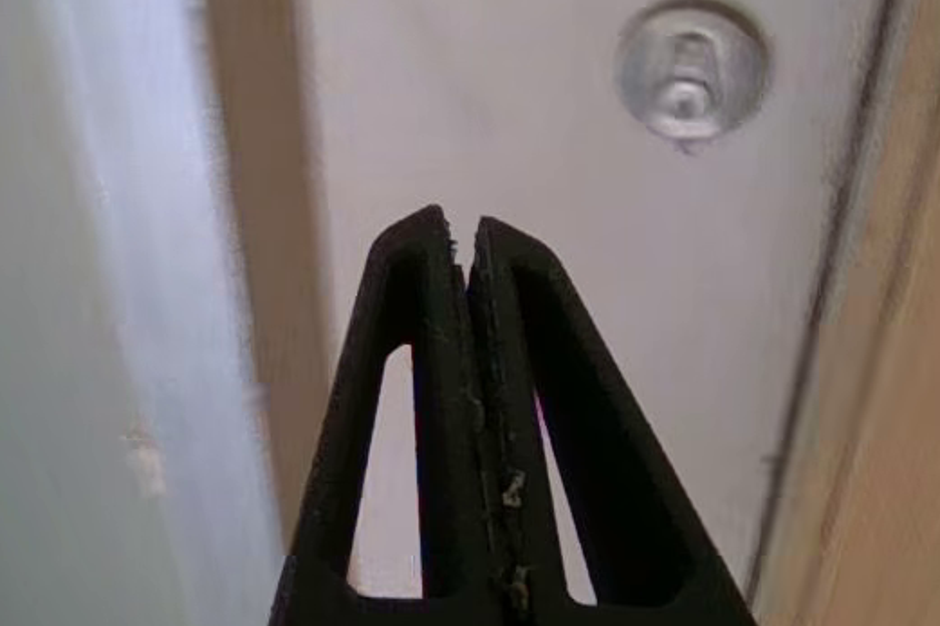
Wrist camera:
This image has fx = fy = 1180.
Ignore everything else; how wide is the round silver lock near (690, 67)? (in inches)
Around 1.9 in.
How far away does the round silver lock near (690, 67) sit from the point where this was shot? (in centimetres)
Around 39.2 cm.
